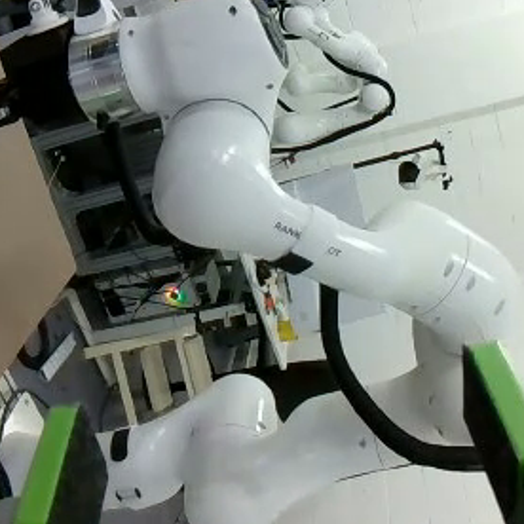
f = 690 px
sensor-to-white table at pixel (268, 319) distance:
102.7 inches.
